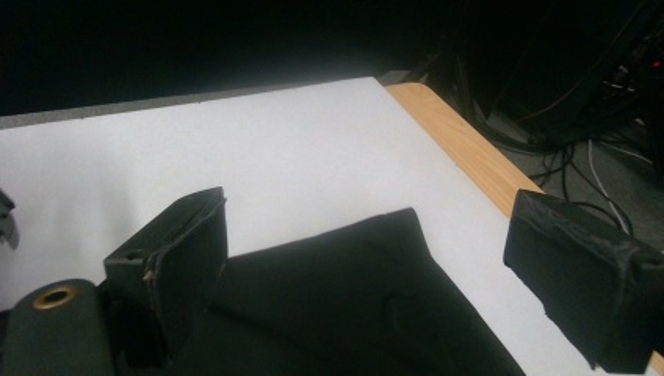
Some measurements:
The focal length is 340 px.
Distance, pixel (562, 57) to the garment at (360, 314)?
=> around 1.379 meters
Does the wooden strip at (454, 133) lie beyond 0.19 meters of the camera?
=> yep
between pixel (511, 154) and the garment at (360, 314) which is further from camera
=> pixel (511, 154)
